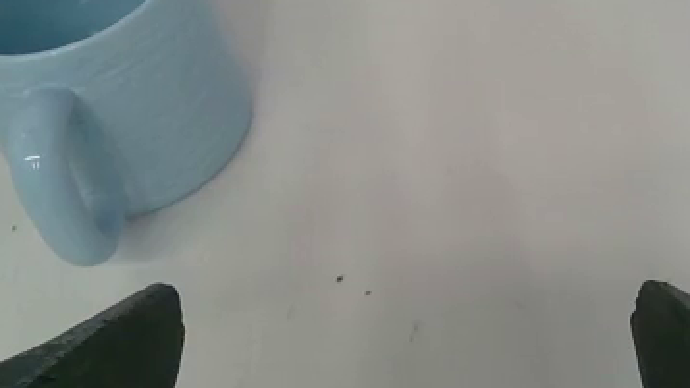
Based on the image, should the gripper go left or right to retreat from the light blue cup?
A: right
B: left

A: right

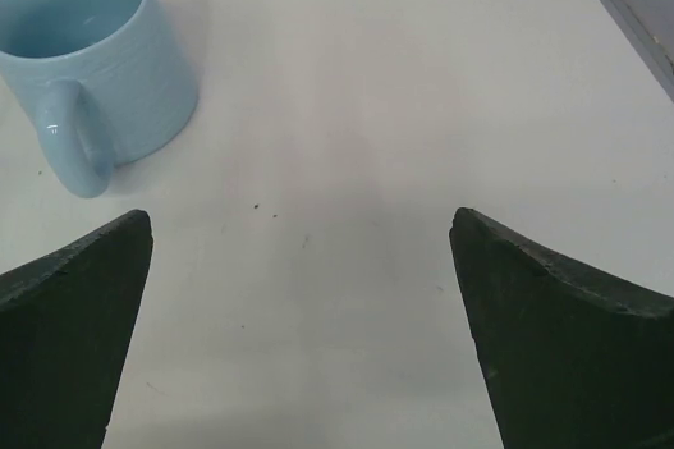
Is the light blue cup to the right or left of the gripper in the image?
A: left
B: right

A: left

